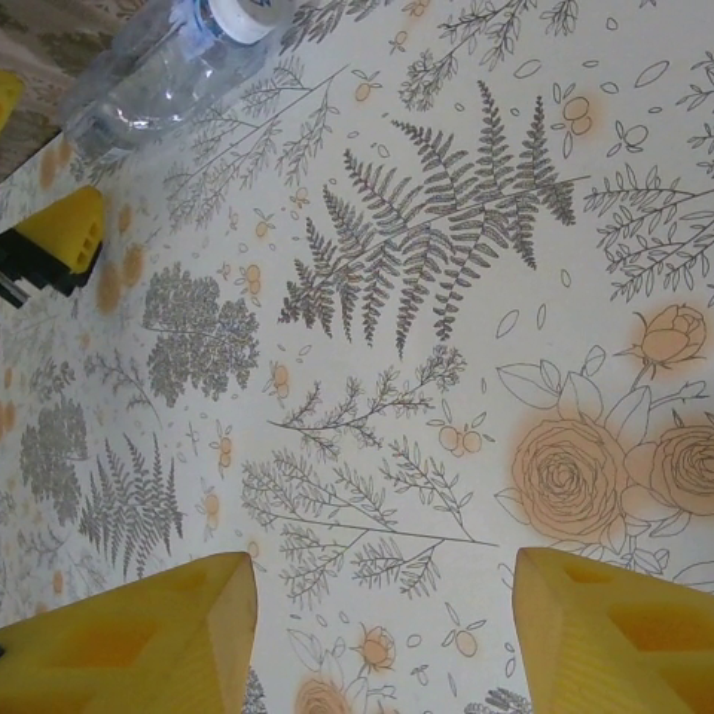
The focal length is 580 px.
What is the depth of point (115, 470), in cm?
41.7
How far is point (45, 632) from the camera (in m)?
0.065
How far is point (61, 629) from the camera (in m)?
0.066
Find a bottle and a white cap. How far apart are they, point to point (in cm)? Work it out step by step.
Bottle: pixel (183, 52), depth ≈ 30.6 cm
White cap: pixel (246, 21), depth ≈ 27.6 cm
Offset across the image ≈ 4.0 cm
Depth offset = 30.6 − 27.6 = 3.0 cm
Total distance = √(offset across the image² + depth offset²) = √(4.0² + 3.0²) = 5.0 cm
